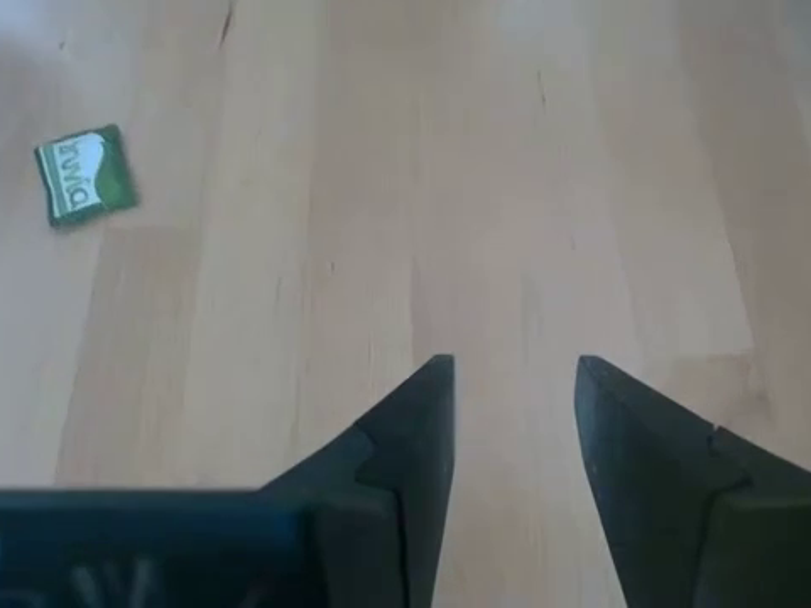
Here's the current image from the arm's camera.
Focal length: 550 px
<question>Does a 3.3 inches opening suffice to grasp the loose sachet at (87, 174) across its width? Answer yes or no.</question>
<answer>yes</answer>
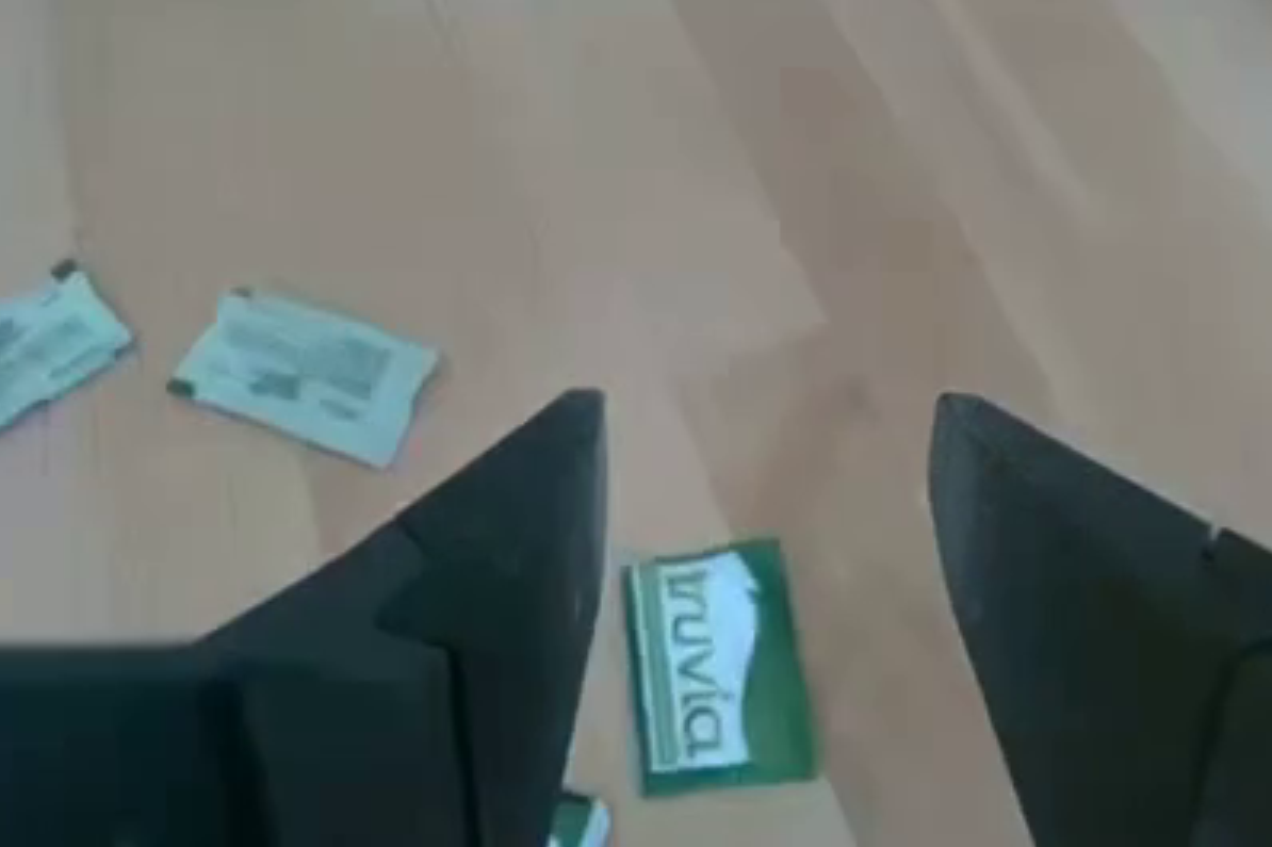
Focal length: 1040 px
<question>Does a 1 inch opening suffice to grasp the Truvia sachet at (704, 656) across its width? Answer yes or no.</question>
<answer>no</answer>
